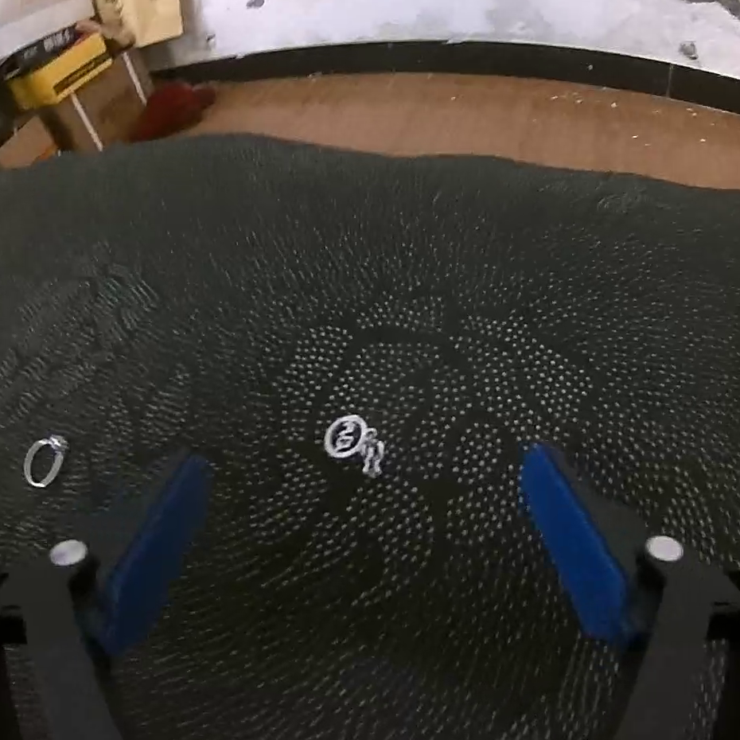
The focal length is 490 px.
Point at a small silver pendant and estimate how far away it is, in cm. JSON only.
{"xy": [349, 434], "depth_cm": 13.2}
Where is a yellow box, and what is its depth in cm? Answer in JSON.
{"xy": [62, 75], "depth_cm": 101.4}
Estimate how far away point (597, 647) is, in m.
0.085
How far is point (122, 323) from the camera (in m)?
0.177
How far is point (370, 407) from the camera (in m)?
0.137
